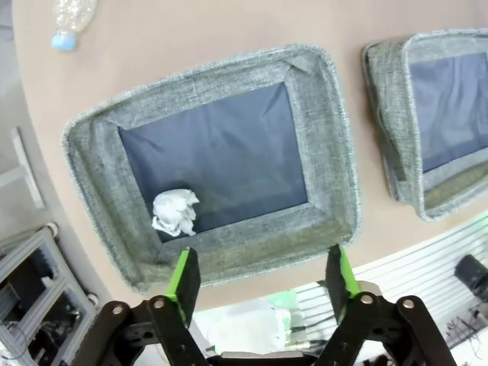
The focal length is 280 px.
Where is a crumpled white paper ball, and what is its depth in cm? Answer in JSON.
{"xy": [174, 213], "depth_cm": 31.8}
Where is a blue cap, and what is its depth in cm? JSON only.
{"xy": [65, 40], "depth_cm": 24.9}
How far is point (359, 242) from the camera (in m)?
0.382
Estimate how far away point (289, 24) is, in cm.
28.6
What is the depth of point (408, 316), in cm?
8.1
